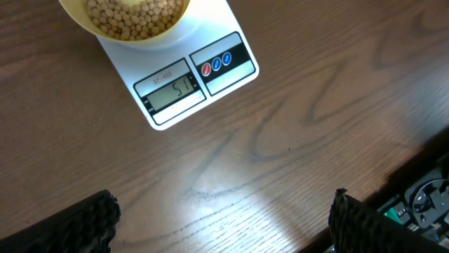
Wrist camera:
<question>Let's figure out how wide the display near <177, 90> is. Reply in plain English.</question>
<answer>Close to 2.0 cm.</answer>
